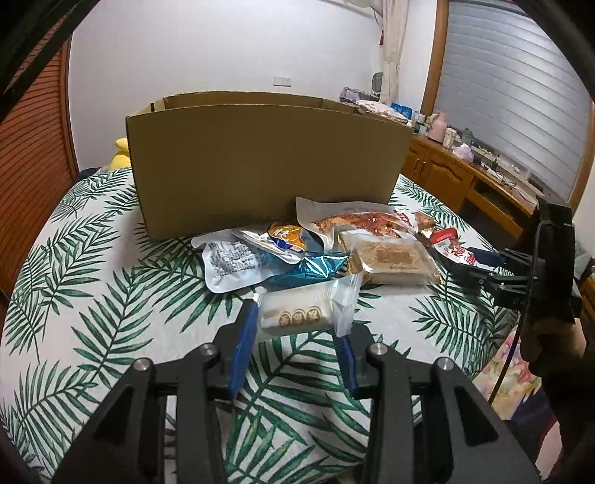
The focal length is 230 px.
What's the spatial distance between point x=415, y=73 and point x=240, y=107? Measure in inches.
87.1 inches
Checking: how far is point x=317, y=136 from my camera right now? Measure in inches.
7.5 inches
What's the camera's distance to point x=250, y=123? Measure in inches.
6.3 inches
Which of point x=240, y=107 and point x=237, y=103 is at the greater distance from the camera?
point x=237, y=103
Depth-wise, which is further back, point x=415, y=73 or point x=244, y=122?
point x=415, y=73
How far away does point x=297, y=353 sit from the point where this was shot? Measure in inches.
5.4 inches
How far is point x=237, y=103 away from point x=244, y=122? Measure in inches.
9.3 inches
